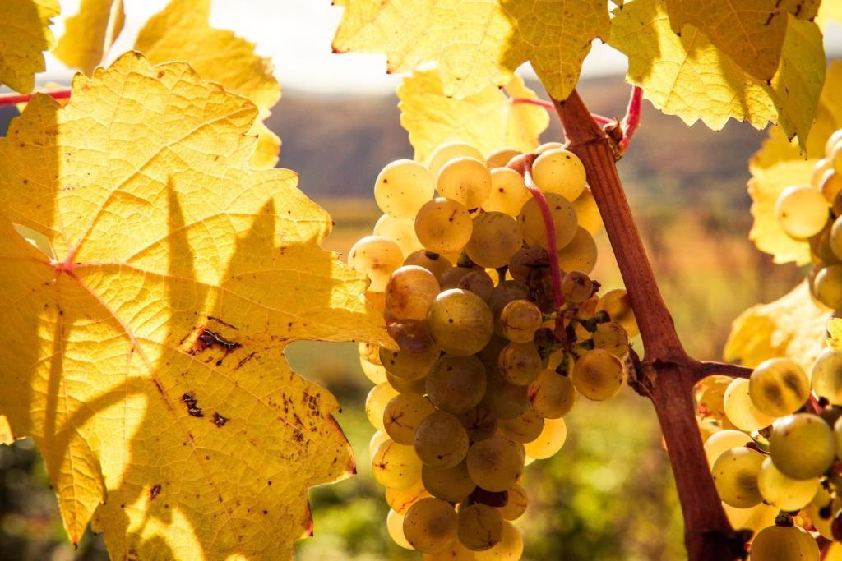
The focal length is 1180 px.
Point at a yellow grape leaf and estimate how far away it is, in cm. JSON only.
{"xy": [468, 115], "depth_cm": 33.7}
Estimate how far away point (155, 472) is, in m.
0.255
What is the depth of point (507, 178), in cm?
27.3
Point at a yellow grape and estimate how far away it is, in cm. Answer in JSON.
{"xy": [404, 188], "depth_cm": 27.9}
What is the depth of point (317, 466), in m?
0.255
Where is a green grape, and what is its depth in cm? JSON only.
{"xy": [460, 322], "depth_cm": 25.0}
